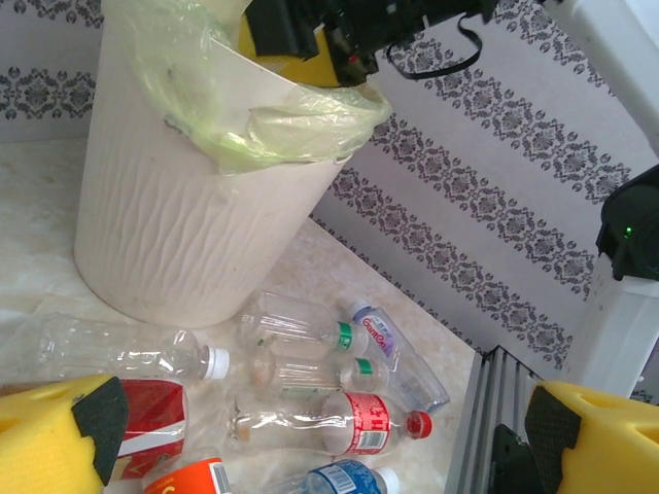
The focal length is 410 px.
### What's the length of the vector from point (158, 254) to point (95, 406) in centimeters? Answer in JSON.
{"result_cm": 31.3}

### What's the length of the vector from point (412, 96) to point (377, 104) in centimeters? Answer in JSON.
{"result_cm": 40.2}

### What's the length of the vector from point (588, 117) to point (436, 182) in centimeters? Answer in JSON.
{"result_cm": 25.1}

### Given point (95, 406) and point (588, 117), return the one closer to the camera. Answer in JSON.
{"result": "point (95, 406)"}

